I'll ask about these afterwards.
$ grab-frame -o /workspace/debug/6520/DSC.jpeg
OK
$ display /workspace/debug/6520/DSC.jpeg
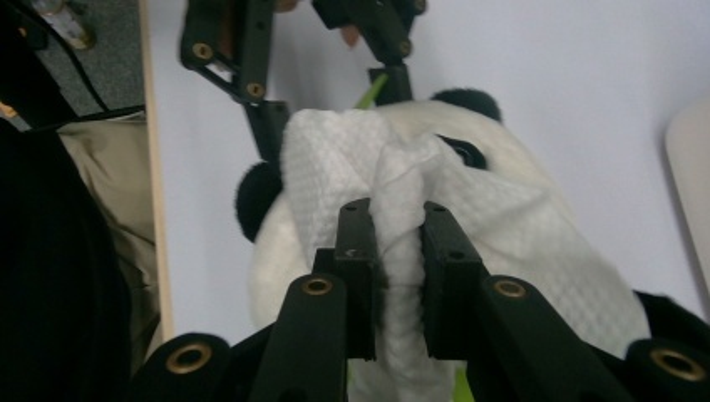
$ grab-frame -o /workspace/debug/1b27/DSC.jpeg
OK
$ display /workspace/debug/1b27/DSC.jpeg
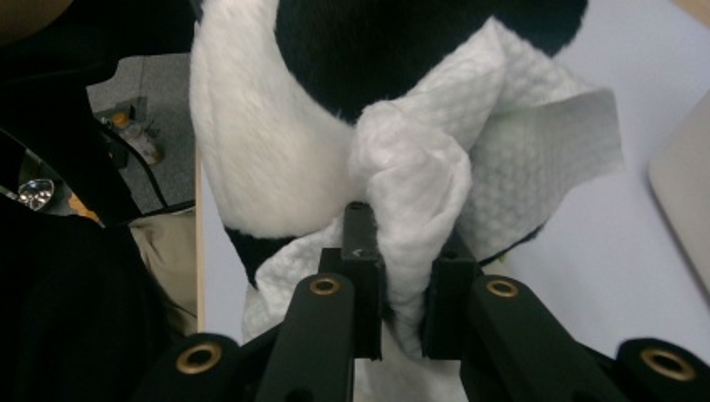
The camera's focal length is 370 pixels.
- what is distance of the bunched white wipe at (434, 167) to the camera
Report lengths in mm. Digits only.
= 77
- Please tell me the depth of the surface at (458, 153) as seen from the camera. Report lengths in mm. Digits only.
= 79
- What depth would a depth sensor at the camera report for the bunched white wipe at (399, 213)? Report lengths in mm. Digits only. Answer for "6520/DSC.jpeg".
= 92
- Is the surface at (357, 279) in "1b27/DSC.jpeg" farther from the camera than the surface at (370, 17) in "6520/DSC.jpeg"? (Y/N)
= N
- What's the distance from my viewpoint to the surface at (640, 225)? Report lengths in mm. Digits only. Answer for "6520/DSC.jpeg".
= 237
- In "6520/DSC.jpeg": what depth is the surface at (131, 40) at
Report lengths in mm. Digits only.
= 1048
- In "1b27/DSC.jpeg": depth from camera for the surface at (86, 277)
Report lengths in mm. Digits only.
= 322
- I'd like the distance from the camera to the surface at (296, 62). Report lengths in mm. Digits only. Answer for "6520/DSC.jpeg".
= 259
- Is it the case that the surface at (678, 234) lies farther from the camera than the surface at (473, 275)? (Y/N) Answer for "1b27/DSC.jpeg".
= Y
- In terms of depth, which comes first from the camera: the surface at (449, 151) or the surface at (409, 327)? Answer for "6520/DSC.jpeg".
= surface at (409, 327)
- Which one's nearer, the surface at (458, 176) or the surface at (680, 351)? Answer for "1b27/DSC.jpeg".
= surface at (680, 351)
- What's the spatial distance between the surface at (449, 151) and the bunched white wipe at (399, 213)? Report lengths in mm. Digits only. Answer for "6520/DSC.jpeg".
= 35
